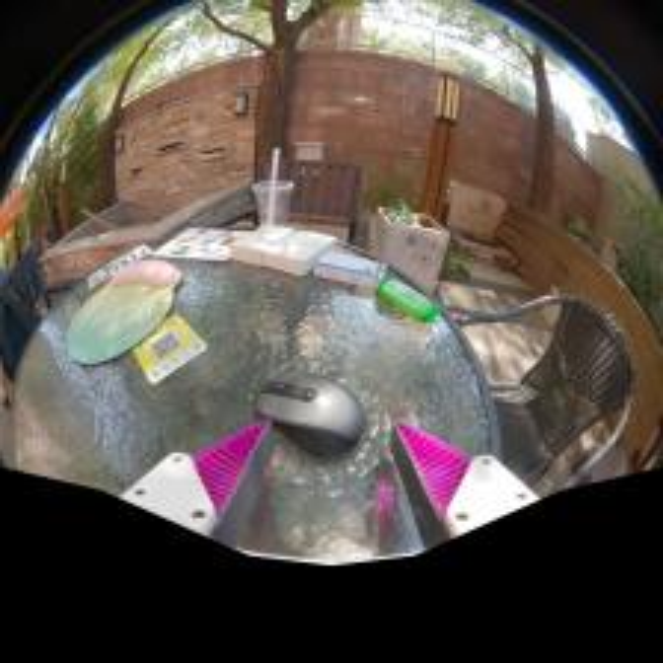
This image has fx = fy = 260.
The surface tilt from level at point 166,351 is 1 degree.
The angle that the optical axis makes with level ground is 41 degrees.
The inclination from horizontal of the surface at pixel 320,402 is 6 degrees.
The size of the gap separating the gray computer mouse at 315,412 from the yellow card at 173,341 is 9.9cm.
